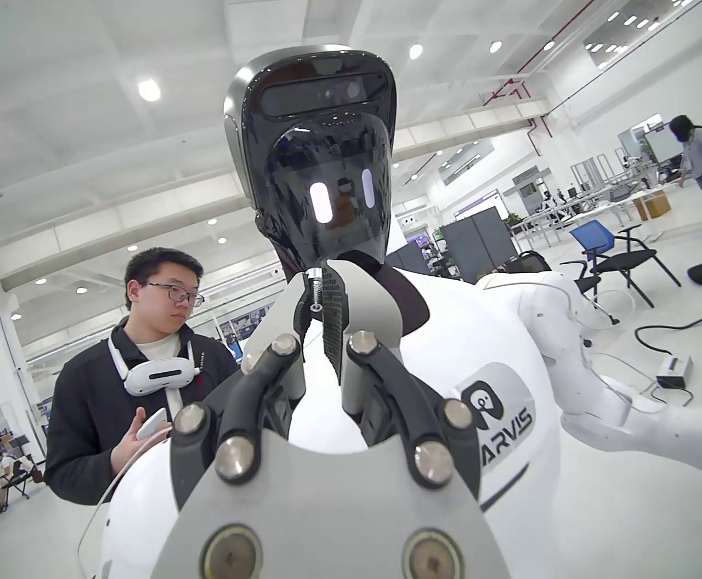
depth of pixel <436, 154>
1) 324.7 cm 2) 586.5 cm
2
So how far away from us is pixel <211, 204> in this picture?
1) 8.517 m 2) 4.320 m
2
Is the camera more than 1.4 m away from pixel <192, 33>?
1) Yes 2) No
1
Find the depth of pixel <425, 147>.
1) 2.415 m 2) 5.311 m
2
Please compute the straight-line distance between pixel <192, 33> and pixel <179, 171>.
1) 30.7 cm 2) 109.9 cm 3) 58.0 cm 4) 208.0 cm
4
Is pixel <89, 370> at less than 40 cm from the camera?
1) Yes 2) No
2
